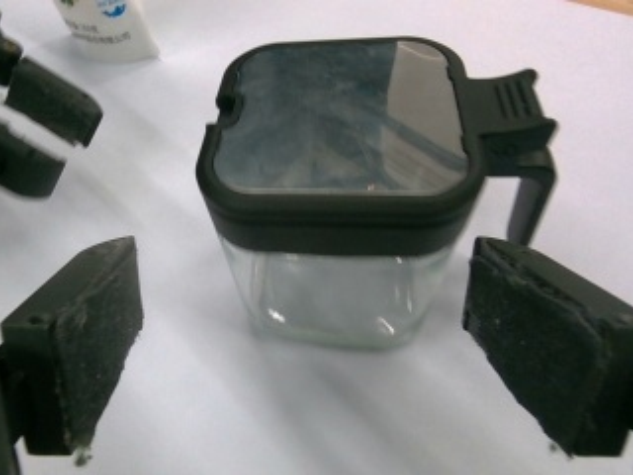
Operator: Judging by the image, how wide do you think the black snap-on lid is? Use a full sentence.
Robot: The black snap-on lid is roughly 9.3 cm across.
